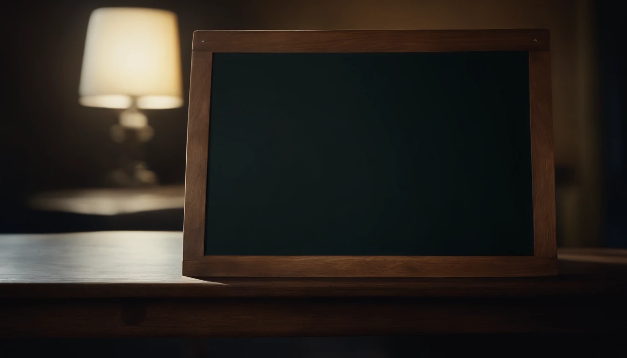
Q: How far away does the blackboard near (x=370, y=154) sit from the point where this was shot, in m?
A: 1.110 meters
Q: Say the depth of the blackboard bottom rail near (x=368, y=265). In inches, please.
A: 42.5 inches
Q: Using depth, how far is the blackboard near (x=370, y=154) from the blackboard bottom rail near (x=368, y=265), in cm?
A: 18.0 centimeters
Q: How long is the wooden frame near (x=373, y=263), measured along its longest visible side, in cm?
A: 58.3 centimeters
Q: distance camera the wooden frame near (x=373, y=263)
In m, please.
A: 1.079 meters
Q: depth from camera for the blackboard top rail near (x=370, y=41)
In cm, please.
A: 113.7 centimeters
